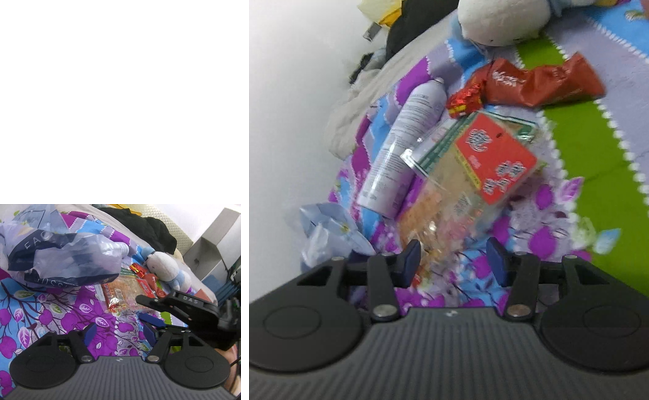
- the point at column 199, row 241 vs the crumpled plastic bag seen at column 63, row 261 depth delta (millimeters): 1448
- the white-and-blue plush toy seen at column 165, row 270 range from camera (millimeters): 378
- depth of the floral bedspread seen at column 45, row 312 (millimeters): 113
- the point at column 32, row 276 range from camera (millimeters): 89
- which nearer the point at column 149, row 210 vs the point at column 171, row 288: point at column 171, row 288
